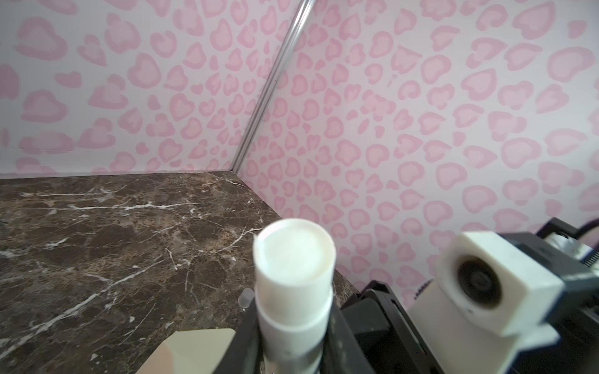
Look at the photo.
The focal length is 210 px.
(1) Distance of point (x=533, y=98) from the lens (cm)? Roughly is fine. Use a full sentence.
Solution: In camera coordinates, point (x=533, y=98) has a depth of 50 centimetres.
(2) i need the depth for point (x=51, y=318)
I need it in cm. Roughly is fine. Use a full sentence.
Solution: The depth at point (x=51, y=318) is 27 centimetres.
(3) From where the camera is, is point (x=458, y=300) the more distant one compared to point (x=99, y=151)? (yes/no)
Solution: No.
(4) i need the depth for point (x=146, y=339)
I need it in cm. Roughly is fine. Use a full sentence.
Solution: From where the picture was taken, point (x=146, y=339) is about 30 centimetres away.
(5) Estimate the distance from the camera to point (x=284, y=195). I need it in cm. Roughly is fine. Use a full sentence.
Solution: The depth of point (x=284, y=195) is 84 centimetres.
(6) what is distance of point (x=217, y=359) to the camera
I need it in cm. Roughly is fine. Use a full sentence.
Solution: From the lens, point (x=217, y=359) is about 32 centimetres away.
(7) What is the Euclidean distance between point (x=284, y=195) and point (x=458, y=300) (cm)? Roughly is fine. Tell me briefly.
Solution: Straight-line distance, point (x=284, y=195) to point (x=458, y=300): 74 centimetres.
